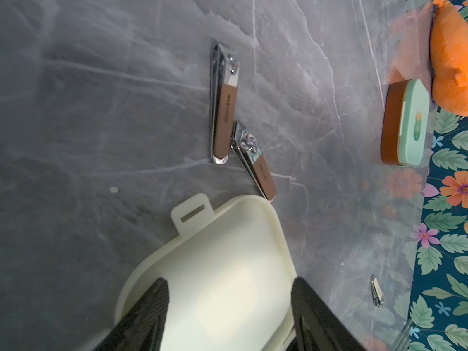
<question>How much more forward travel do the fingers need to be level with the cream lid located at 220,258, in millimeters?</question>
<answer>26</answer>
